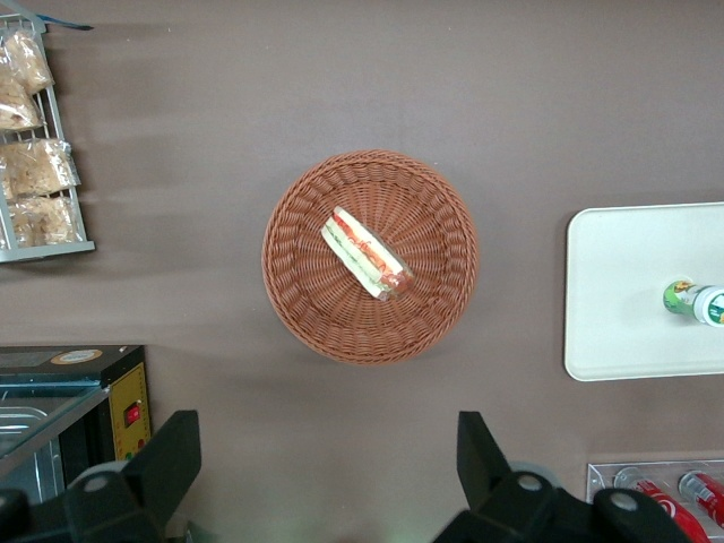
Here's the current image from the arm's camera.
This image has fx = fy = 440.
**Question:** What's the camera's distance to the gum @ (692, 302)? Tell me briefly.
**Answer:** That's 0.579 meters.

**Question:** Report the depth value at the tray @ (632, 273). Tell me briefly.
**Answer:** About 0.631 meters.

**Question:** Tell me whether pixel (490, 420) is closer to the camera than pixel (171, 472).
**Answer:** no

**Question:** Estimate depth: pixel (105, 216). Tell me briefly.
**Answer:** Pixel (105, 216) sits about 0.605 meters away.

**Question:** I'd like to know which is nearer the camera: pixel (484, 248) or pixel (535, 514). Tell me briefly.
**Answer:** Pixel (535, 514) sits closer.

